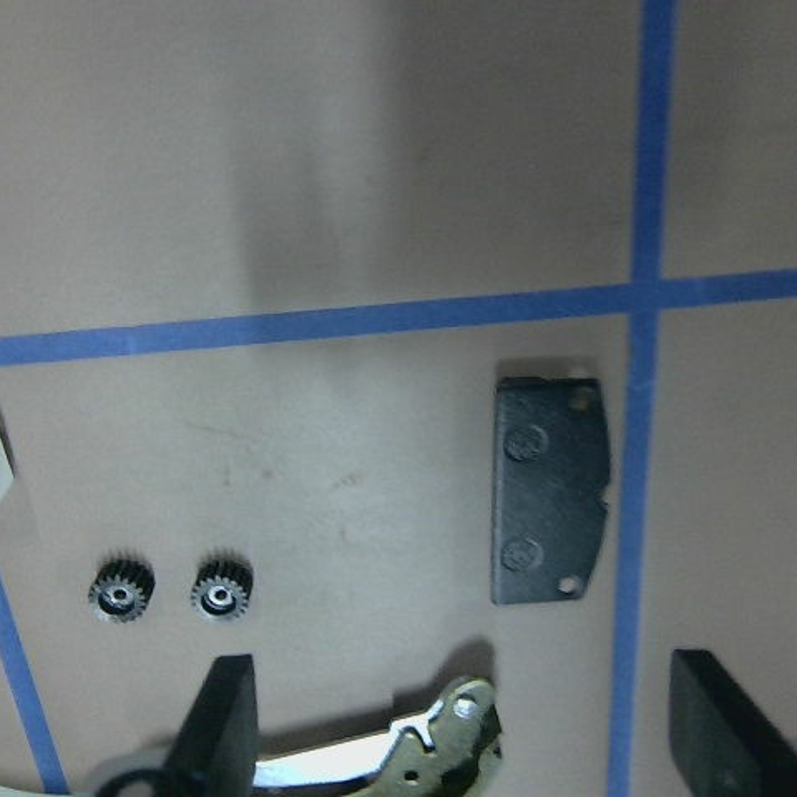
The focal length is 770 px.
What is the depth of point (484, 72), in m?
0.229
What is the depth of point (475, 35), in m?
0.225
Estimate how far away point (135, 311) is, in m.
0.252
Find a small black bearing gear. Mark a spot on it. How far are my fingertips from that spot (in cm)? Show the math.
Where the fingertips would meet: pixel (459, 677), depth ≈ 16.0 cm
Small black bearing gear: pixel (120, 593), depth ≈ 28.6 cm
Forward = object depth − fingertip depth = 28.6 − 16.0 = 12.6 cm
Right of the fingertips ≈ -11.6 cm
Down from the fingertips ≈ 1.4 cm
Straight-line distance = √(forward² + right² + down²) = √(12.6² + (-11.6)² + 1.4²) = 17.2 cm
